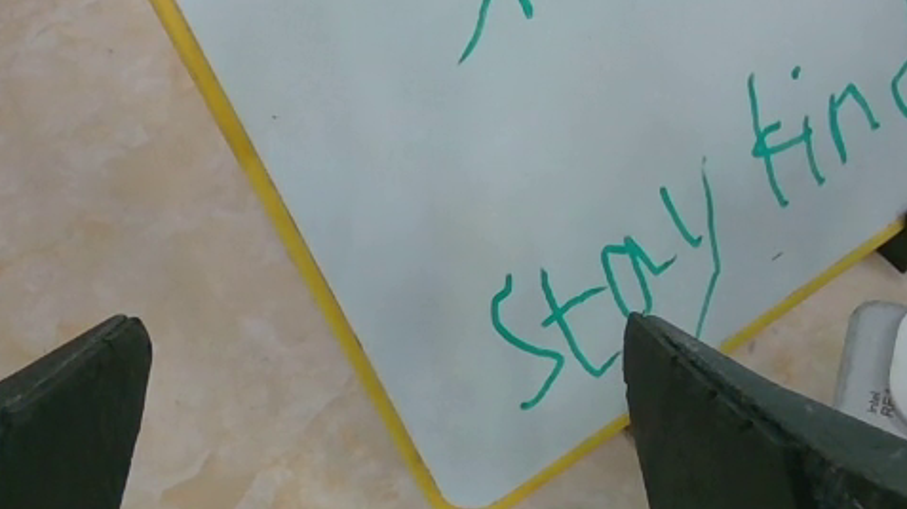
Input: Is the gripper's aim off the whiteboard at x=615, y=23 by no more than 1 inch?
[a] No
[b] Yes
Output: a
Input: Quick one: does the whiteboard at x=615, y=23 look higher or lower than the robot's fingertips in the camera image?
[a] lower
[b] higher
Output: b
